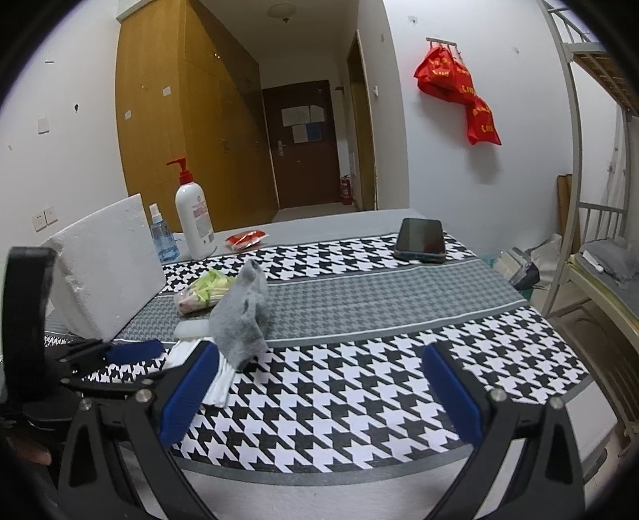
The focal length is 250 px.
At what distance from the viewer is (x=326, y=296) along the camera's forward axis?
28.1 cm

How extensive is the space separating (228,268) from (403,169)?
1233 millimetres

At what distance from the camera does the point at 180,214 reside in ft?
1.26

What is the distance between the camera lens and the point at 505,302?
0.22 meters

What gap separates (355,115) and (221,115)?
1.47 metres

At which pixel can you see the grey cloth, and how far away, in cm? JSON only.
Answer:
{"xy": [244, 316], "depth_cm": 19.3}

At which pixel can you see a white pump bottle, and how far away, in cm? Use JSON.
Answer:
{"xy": [194, 216], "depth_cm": 39.7}

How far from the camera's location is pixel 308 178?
3695 millimetres

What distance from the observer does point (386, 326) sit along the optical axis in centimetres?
22.3

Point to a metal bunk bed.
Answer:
[576, 133]

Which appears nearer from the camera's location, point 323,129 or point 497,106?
point 497,106

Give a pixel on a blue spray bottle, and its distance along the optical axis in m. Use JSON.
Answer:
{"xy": [162, 236], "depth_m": 0.442}

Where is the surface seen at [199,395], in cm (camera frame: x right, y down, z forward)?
(-4.9, 5.1, 8.3)

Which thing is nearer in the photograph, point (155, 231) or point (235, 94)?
point (155, 231)

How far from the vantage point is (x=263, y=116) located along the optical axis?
10.324ft

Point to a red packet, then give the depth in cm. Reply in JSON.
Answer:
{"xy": [246, 240], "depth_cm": 42.9}

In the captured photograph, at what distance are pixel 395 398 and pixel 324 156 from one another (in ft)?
12.69

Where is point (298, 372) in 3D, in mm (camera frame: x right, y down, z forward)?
(-17, 81, 188)

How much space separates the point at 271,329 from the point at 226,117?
88.90 inches

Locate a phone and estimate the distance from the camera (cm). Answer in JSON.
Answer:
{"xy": [421, 240], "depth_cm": 35.6}

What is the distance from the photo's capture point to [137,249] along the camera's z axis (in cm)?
29.1

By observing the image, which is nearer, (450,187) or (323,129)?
(450,187)

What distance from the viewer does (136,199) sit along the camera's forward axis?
0.926 ft
